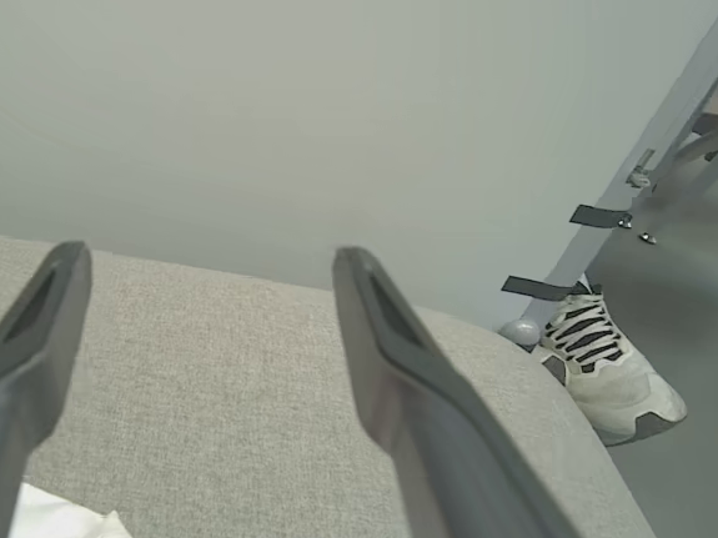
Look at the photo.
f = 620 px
The depth of the point at <657, 217> is 166.1 cm.
The camera is separated from the point at <597, 96> by 54.7 cm.
The direct distance between the point at <597, 96> and the point at <190, 360> works out to 39.9 cm.
When the point at <363, 316> and the point at <190, 360> are compared by camera distance, the farther is the point at <190, 360>.
